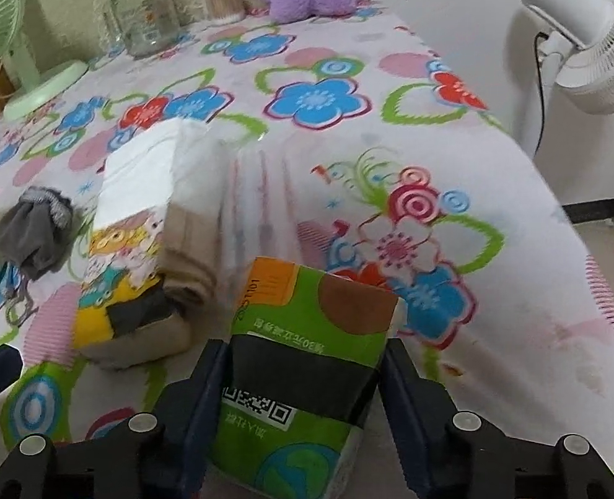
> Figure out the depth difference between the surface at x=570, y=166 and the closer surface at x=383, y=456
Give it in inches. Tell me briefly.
Estimated 28.9 in.
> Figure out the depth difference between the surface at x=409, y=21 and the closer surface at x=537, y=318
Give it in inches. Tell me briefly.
Estimated 17.2 in.
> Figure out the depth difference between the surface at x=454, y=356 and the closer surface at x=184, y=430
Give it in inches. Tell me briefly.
Estimated 2.4 in.
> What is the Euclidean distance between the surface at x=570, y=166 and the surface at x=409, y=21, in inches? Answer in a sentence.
I'd say 24.8 in.
